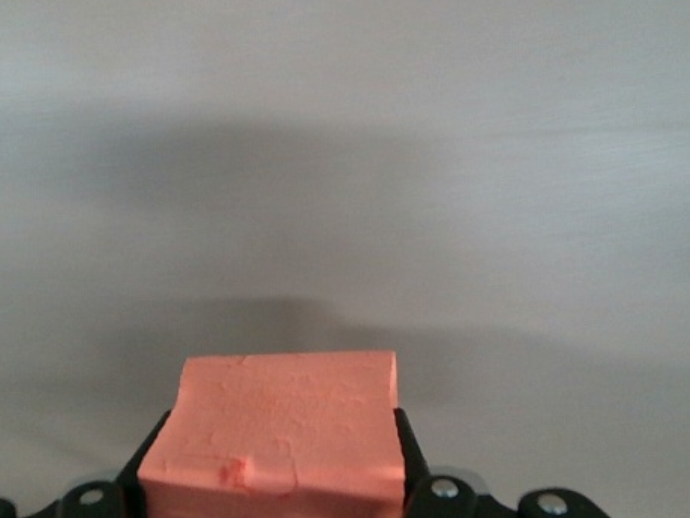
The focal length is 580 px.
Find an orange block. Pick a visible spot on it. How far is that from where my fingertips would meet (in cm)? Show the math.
Where the fingertips would meet: at (285, 436), depth: about 16.4 cm
Orange block: at (270, 473), depth: about 11.8 cm
Forward = object depth - fingertip depth = 11.8 - 16.4 = -4.6 cm
Right of the fingertips: about 0.0 cm
Down from the fingertips: about -0.9 cm
Straight-line distance = sqrt(forward^2 + right^2 + down^2) = sqrt((-4.6)^2 + 0.0^2 + (-0.9)^2) = 4.7 cm
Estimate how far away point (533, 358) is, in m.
0.230
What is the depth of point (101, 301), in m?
0.248
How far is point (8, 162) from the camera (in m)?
0.246
